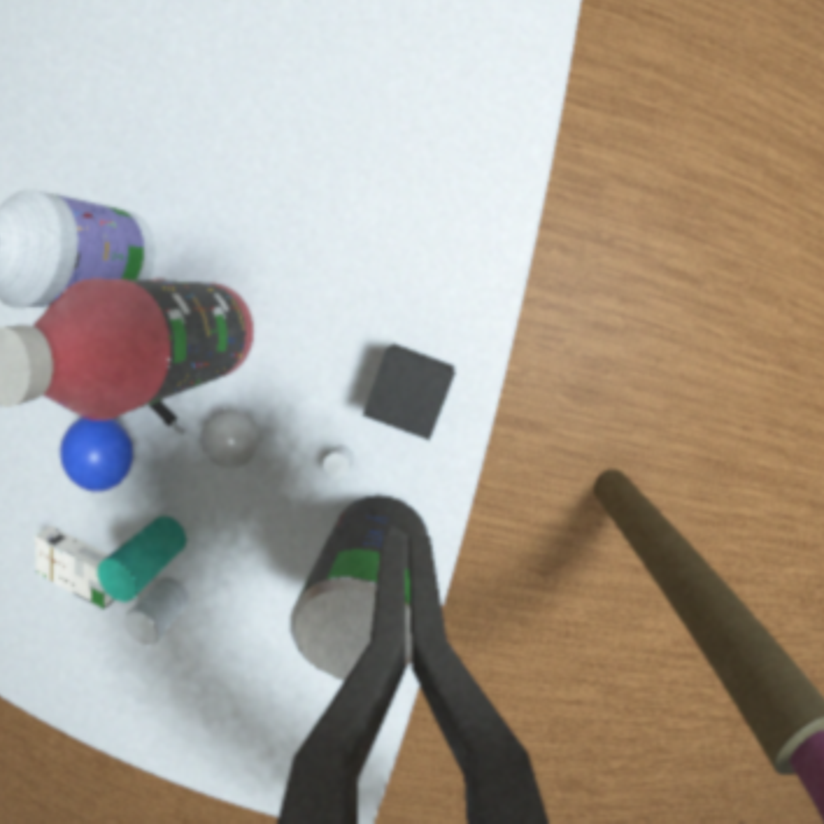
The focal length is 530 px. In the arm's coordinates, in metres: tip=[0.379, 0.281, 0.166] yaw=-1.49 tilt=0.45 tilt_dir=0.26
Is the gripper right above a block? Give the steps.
Block: at (410, 392)
Going straight down, the gripper lands at: (432, 406)
Gap right in the picture ≈ -0.012 m
Gap up in the picture ≈ 0.008 m
Picture right, in the arm's axes = (cos(yaw), sin(yaw)) = (cos(-1.49), sin(-1.49)) = (0.081, -0.997)
Picture up, in the arm's axes = (-sin(yaw), cos(yaw)) = (0.997, 0.081)
Move = gap right × picture right + gap up × picture up = -0.012 × (0.081, -0.997) + 0.008 × (0.997, 0.081) = (0.007, 0.013) m
Goal = tip + move = (0.379, 0.281) + (0.007, 0.013) = (0.386, 0.294) m
Distance to move = √(0.007² + 0.013²) = 0.015 m
Lined up (within 0.02 m)? 0.015 < 0.02, so yes
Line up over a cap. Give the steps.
Cap: at (338, 462)
Going straight down, the gripper lands at: (432, 406)
Gap right in the picture ≈ -0.059 m
Gap up in the picture ≈ -0.040 m
Picture right, in the arm's axes = (cos(yaw), sin(yaw)) = (cos(-1.49), sin(-1.49)) = (0.081, -0.997)
Picture up, in the arm's axes = (-sin(yaw), cos(yaw)) = (0.997, 0.081)
Move = gap right × picture right + gap up × picture up = -0.059 × (0.081, -0.997) + (-0.040) × (0.997, 0.081) = (-0.045, 0.056) m
Goal = tip + move = (0.379, 0.281) + (-0.045, 0.056) = (0.334, 0.337) m
Distance to move = √((-0.045)² + 0.056²) = 0.072 m
Lined up before moving (within 0.02 m)? 0.072 ≥ 0.02, so no
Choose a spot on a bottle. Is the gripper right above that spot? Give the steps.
Bottle: at (119, 345)
Going straight down, the gripper lands at: (432, 406)
Gap right in the picture ≈ -0.126 m
Gap up in the picture ≈ 0.045 m
Picture right, in the arm's axes = (cos(yaw), sin(yaw)) = (cos(-1.49), sin(-1.49)) = (0.081, -0.997)
Picture up, in the arm's axes = (-sin(yaw), cos(yaw)) = (0.997, 0.081)
Move = gap right × picture right + gap up × picture up = -0.126 × (0.081, -0.997) + 0.045 × (0.997, 0.081) = (0.035, 0.129) m
Goal = tip + move = (0.379, 0.281) + (0.035, 0.129) = (0.414, 0.410) m
Distance to move = √(0.035² + 0.129²) = 0.134 m
Lined up (within 0.02 m)? 0.134 ≥ 0.02, so no
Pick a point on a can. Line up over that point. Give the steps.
Can: at (350, 583)
Going straight down, the gripper lands at: (432, 406)
Gap right in the picture ≈ -0.036 m
Gap up in the picture ≈ -0.069 m
Picture right, in the arm's axes = (cos(yaw), sin(yaw)) = (cos(-1.49), sin(-1.49)) = (0.081, -0.997)
Picture up, in the arm's axes = (-sin(yaw), cos(yaw)) = (0.997, 0.081)
Move = gap right × picture right + gap up × picture up = -0.036 × (0.081, -0.997) + (-0.069) × (0.997, 0.081) = (-0.072, 0.030) m
Goal = tip + move = (0.379, 0.281) + (-0.072, 0.030) = (0.307, 0.311) m
Distance to move = √((-0.072)² + 0.030²) = 0.078 m
Lined up before moving (within 0.02 m)? 0.078 ≥ 0.02, so no
